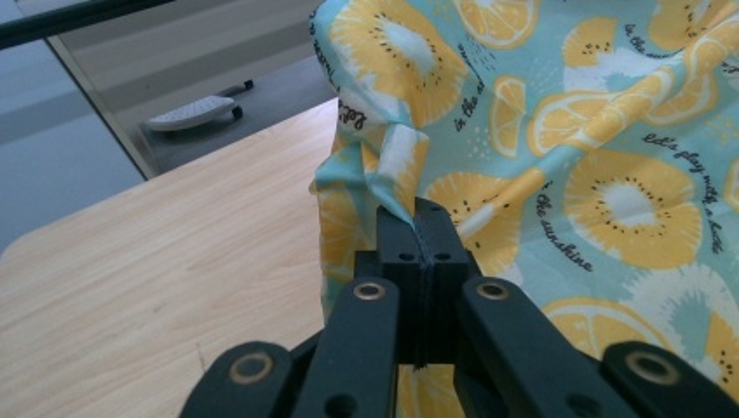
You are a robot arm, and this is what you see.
> How far from the camera would you say the spot at (91,220) is (inches)?
16.1
> What is the distance between the spot at (157,215) and the spot at (199,289), measured point to point (inches)?
5.3
> checking depth order, the spot at (232,305) or the spot at (150,61) nearer the camera?
spot at (232,305)
> Find the distance between the spot at (290,40) and the camera. Report lengths in inches.
55.2
> depth check: the spot at (133,356) beyond the spot at (157,215)?
No
> Say the depth of the spot at (199,289). Report lengths in inches.
12.2
